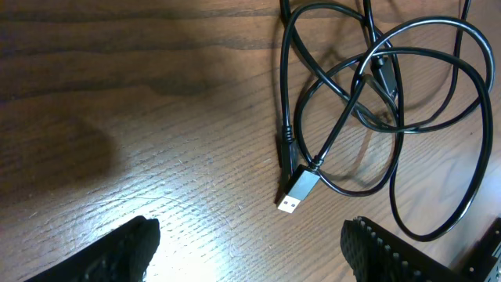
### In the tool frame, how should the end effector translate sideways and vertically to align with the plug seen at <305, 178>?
Right: 1.4 inches, down: 0.9 inches.

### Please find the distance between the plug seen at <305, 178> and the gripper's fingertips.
3.1 inches.

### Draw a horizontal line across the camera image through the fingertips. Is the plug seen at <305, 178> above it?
Yes.

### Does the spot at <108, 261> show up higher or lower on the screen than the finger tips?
Lower.

